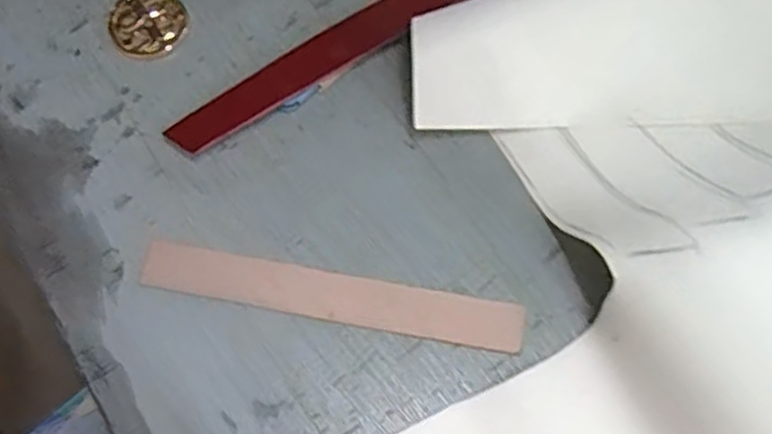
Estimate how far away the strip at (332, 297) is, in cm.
35.9
